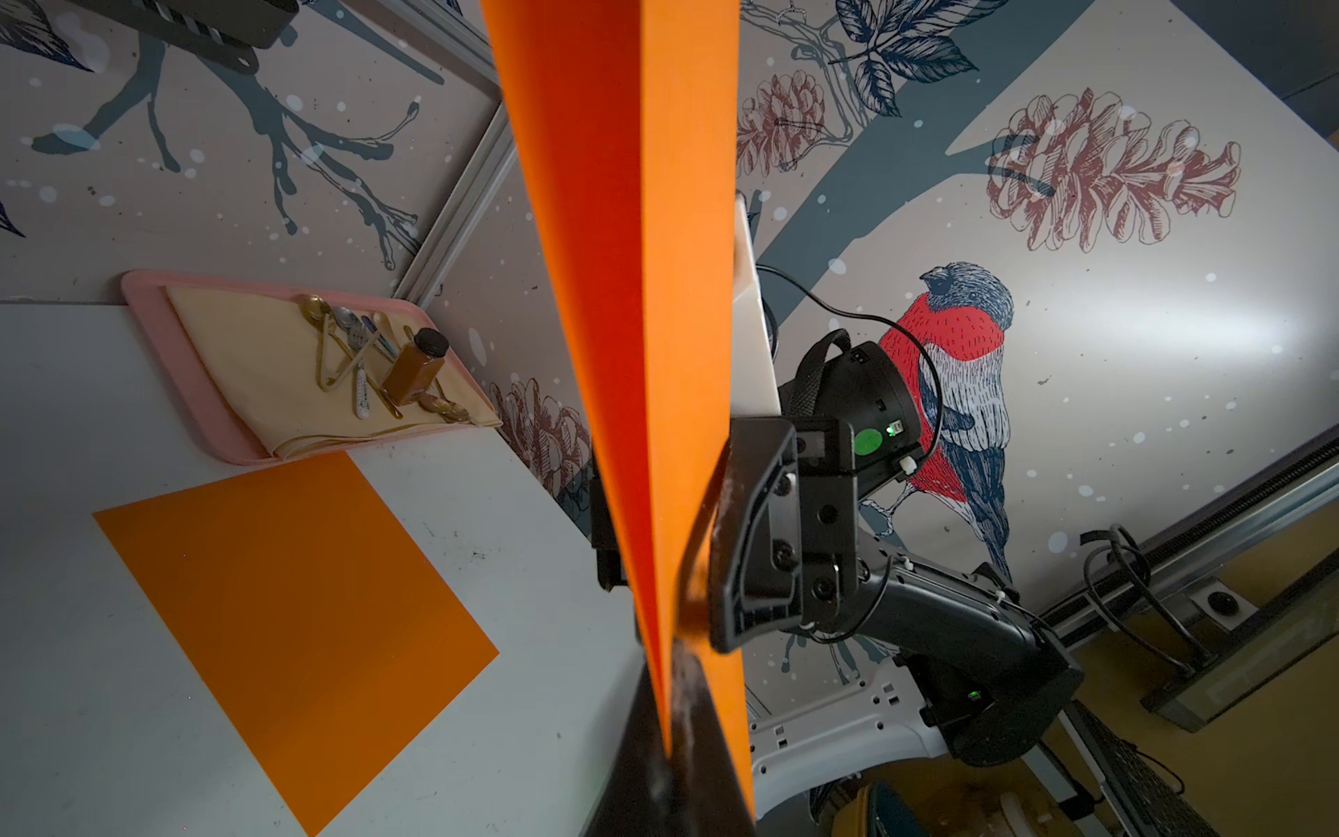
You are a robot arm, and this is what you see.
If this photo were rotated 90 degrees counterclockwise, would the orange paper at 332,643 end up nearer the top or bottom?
bottom

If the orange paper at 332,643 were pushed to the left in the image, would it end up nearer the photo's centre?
no

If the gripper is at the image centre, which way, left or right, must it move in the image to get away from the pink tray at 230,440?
right

